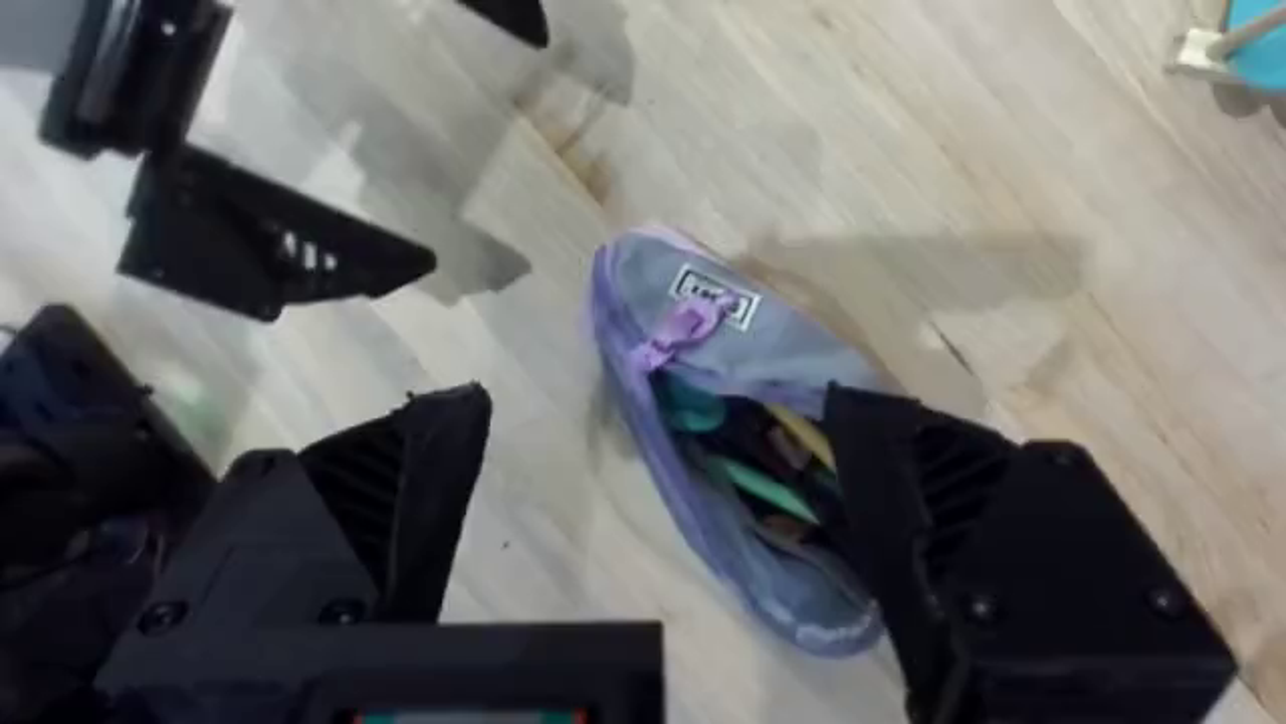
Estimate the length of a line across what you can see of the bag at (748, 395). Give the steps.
Real size ≈ 21.2 cm
Edge pixels: (663, 230), (875, 639)
Apparent size = √((875 - 663)² + (639 - 230)²) = 461 px
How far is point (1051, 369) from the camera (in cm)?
36.7
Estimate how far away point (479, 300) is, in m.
0.411
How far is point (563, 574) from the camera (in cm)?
42.0
